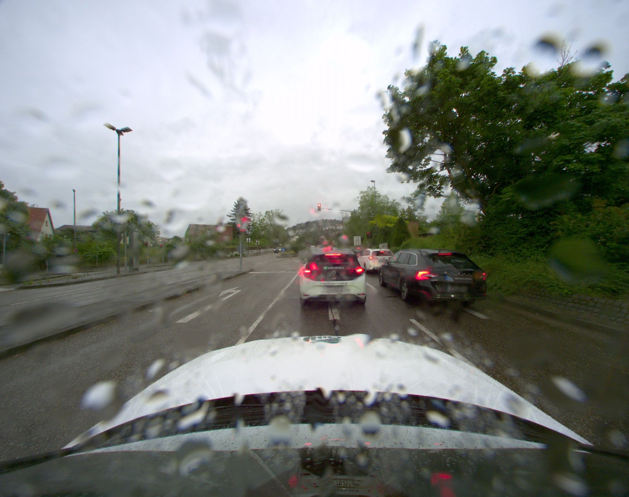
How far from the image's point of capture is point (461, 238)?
36.0 feet

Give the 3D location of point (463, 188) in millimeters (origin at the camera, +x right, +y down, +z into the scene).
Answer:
(7059, -2830, 11510)

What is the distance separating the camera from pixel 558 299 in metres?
5.70

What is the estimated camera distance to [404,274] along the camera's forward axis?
5942mm

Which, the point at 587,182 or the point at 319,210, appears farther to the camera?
the point at 319,210

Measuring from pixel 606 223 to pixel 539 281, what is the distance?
2.32m

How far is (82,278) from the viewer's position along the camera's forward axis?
12771 millimetres

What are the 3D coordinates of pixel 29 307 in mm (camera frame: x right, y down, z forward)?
(-8304, 1720, 6758)

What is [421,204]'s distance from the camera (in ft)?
50.5

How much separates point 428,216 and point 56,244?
85.3 m

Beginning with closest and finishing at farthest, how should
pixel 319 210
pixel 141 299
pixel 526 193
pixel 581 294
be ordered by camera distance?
pixel 581 294 → pixel 141 299 → pixel 526 193 → pixel 319 210

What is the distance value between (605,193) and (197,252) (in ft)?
146

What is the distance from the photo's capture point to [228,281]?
1132cm

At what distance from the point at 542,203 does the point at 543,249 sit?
1568 mm

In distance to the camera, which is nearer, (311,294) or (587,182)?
(311,294)

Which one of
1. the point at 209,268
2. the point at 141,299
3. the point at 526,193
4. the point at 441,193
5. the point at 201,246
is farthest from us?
the point at 201,246

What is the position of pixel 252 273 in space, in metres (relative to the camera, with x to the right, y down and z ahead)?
(-4.03, 1.58, 14.38)

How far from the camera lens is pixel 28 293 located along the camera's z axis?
31.9 ft

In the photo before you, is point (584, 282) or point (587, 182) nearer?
point (584, 282)

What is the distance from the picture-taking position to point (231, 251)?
45.4 meters

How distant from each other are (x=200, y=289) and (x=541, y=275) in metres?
10.9

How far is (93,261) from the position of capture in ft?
104

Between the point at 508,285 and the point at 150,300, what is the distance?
413 inches
